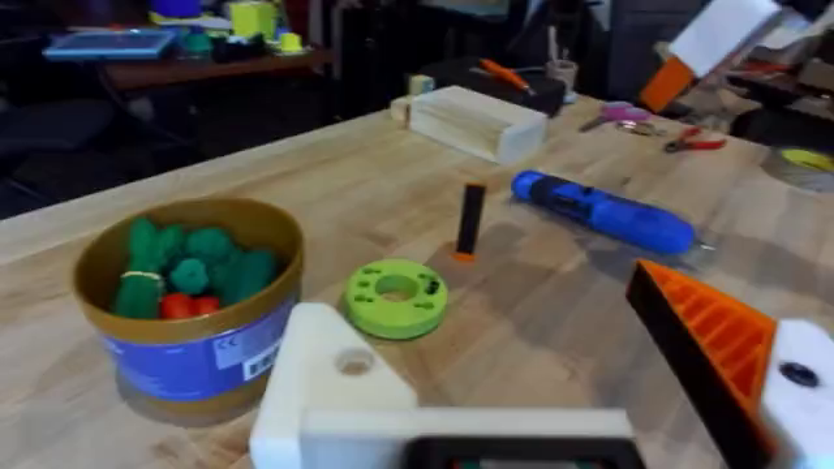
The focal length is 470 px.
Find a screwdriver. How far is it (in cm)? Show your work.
Location: (623, 219)
Edge pixels: (512, 182), (695, 243)
Apparent size = √((695 - 512)² + (243 - 182)²) = 193 px
Real size ≈ 20.6 cm
Distance = focal length · real size / apparent size = 470 · 20.6 / 193 = 50.2 cm
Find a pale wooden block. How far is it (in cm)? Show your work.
Location: (493, 129)
Edge pixels: (412, 103), (541, 145)
Apparent size = √((541 - 412)² + (145 - 103)²) = 136 px
Real size ≈ 21.4 cm
Distance = focal length · real size / apparent size = 470 · 21.4 / 136 = 74.0 cm
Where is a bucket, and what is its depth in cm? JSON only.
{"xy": [192, 362], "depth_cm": 27.2}
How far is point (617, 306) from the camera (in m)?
0.438
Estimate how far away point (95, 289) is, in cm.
29.8
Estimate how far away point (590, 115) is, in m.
0.896
